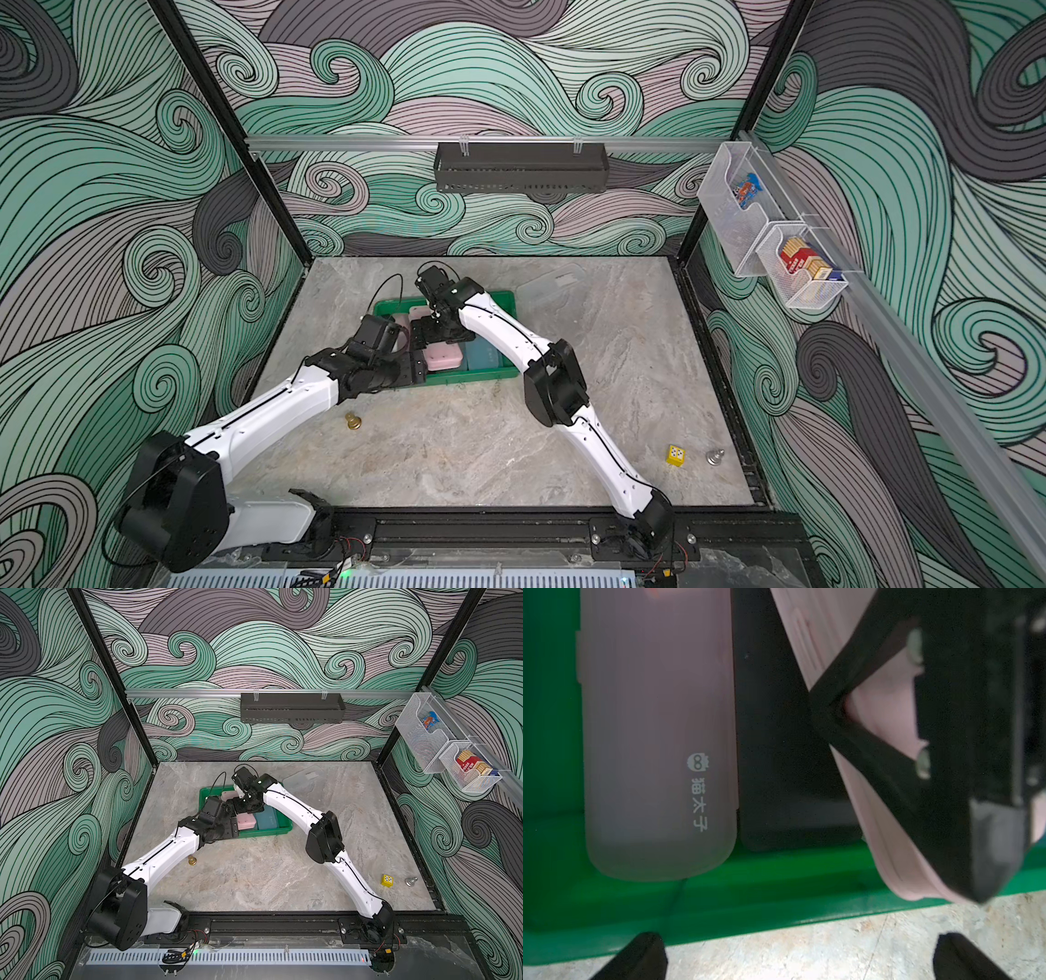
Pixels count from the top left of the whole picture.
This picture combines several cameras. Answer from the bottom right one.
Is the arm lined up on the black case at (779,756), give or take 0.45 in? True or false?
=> False
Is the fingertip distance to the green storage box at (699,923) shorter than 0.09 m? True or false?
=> True
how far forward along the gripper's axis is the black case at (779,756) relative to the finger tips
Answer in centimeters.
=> 8.8 cm along the approach axis.
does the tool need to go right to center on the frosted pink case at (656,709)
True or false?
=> False
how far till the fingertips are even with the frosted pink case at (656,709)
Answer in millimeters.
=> 93 mm in the pointing direction.
